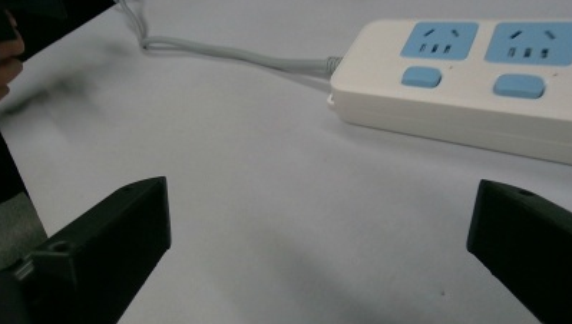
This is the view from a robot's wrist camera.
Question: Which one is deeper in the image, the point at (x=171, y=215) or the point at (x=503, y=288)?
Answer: The point at (x=171, y=215).

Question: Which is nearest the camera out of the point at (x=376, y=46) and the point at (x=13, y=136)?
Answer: The point at (x=376, y=46).

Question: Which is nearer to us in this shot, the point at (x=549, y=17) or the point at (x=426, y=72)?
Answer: The point at (x=426, y=72).

